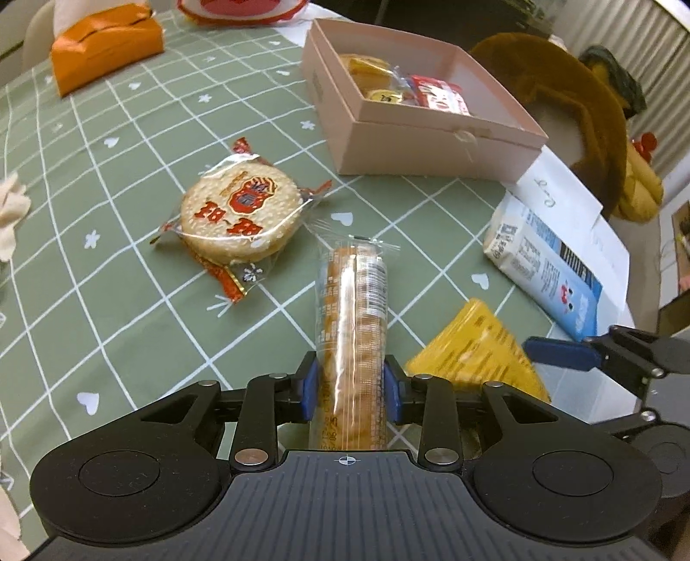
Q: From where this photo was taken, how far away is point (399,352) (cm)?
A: approximately 18.5 centimetres
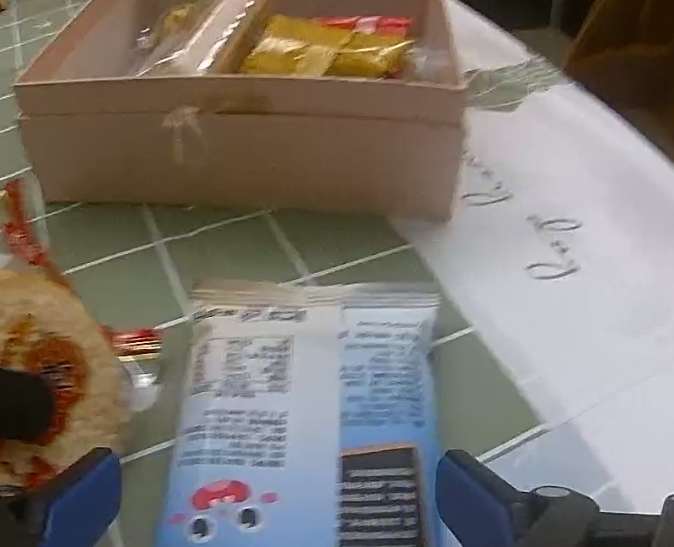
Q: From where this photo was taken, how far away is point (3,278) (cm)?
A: approximately 15.8 centimetres
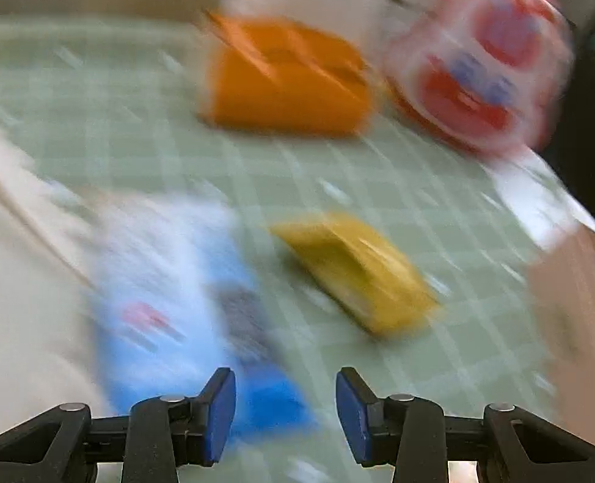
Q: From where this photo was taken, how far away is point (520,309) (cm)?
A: approximately 34.1 centimetres
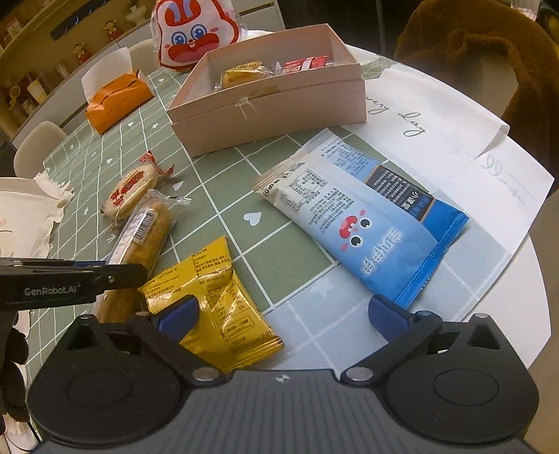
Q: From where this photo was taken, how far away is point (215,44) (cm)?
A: approximately 44.8 centimetres
